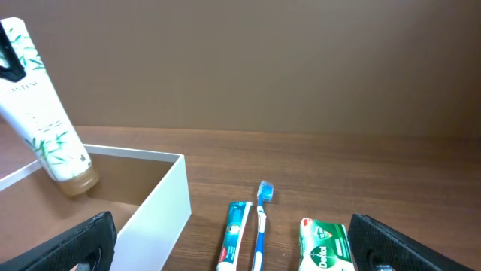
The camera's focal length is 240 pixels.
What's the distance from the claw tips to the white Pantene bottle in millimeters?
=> 298mm
